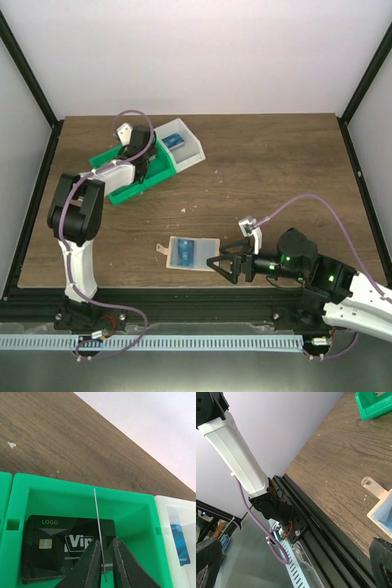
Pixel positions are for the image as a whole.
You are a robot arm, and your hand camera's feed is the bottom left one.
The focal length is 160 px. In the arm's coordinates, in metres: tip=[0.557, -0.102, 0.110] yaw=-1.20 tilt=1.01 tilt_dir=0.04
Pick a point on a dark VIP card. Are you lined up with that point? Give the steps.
Dark VIP card: at (55, 547)
Going straight down, the gripper lands at: (72, 560)
Offset right in the picture ≈ -0.018 m
Offset up in the picture ≈ 0.010 m
Picture right, in the arm's axes = (cos(yaw), sin(yaw)) = (cos(-1.20), sin(-1.20)) = (0.362, -0.932)
Picture up, in the arm's axes = (-sin(yaw), cos(yaw)) = (0.932, 0.362)
Move = offset right × picture right + offset up × picture up = -0.018 × (0.362, -0.932) + 0.010 × (0.932, 0.362) = (0.003, 0.020) m
New position = tip + move = (0.557, -0.102) + (0.003, 0.020) = (0.560, -0.082) m
Distance to move = √(0.003² + 0.020²) = 0.02022 m
Lined up (within 0.02 m)? 0.02022 ≥ 0.02, so no
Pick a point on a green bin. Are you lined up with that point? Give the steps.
Green bin: at (19, 498)
Going straight down, the gripper lands at: (72, 560)
Offset right in the picture ≈ -0.054 m
Offset up in the picture ≈ 0.030 m
Picture right, in the arm's axes = (cos(yaw), sin(yaw)) = (cos(-1.20), sin(-1.20)) = (0.362, -0.932)
Picture up, in the arm's axes = (-sin(yaw), cos(yaw)) = (0.932, 0.362)
Move = offset right × picture right + offset up × picture up = -0.054 × (0.362, -0.932) + 0.030 × (0.932, 0.362) = (0.008, 0.061) m
New position = tip + move = (0.557, -0.102) + (0.008, 0.061) = (0.565, -0.041) m
Distance to move = √(0.008² + 0.061²) = 0.062 m
Lined up (within 0.02 m)? 0.062 ≥ 0.02, so no
